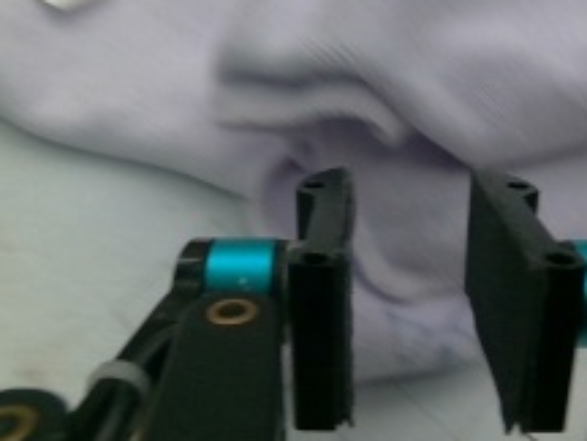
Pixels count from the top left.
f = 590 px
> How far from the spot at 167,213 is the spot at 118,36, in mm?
Best guess: 88 mm.
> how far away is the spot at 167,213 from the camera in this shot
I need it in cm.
I'd say 19.4 cm.
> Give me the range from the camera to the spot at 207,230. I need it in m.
Roughly 0.189 m from the viewpoint.
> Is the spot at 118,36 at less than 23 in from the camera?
Yes
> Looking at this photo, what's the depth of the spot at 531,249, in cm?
7.8 cm from the camera.
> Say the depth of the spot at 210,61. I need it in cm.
Its depth is about 22.8 cm.
